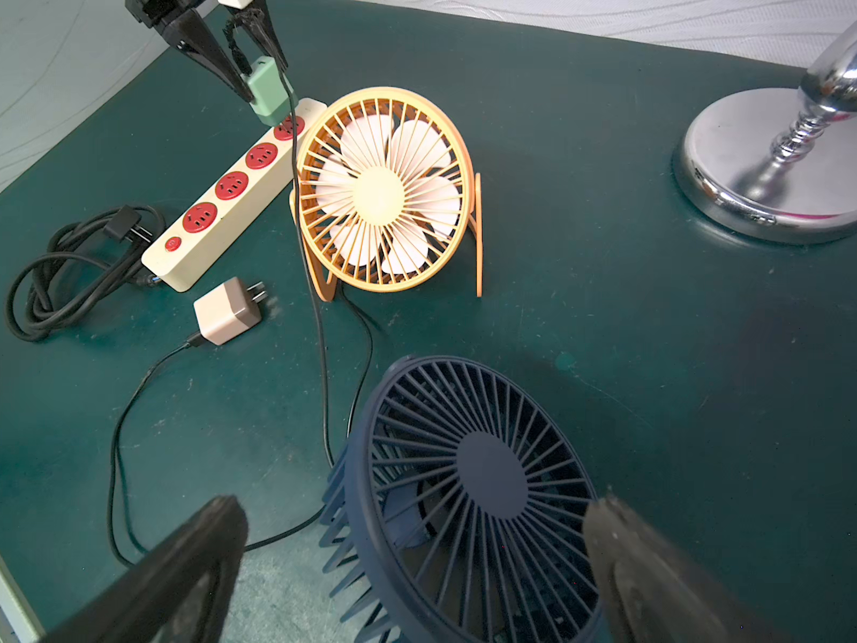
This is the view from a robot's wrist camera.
Q1. If y increases upward from the bottom of the image, is the y of the green plug minus the y of the blue fan negative or positive?
A1. positive

Q2. Which side of the blue fan, right or left in the camera view, faces away from the green plug?
A2. right

Q3. Moving the green plug only sideways to close the gap with the blue fan, does it go right or left?
A3. right

Q4. Is it correct to say that the green plug sits farther from the camera than the blue fan?
A4. yes

Q5. To drag a selection box from the center of the blue fan to the center of the green plug in top-origin pixel coordinates, would the y displacement be negative or positive?
A5. negative

Q6. Suppose one were moved onto the camera's line of sight to the other, both keeping their distances. Which of the blue fan or the green plug would do the blocking?
A6. the blue fan

